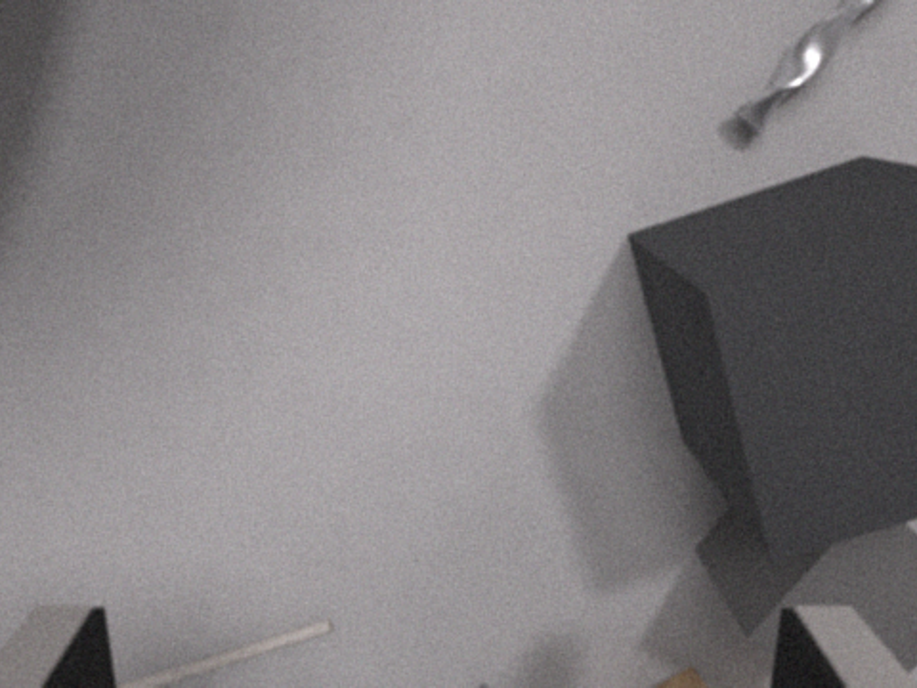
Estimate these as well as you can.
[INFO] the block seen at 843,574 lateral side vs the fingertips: Right
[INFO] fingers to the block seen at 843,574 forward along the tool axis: 3.3 centimetres
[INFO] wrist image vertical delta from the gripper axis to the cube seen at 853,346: Up: 4.2 centimetres
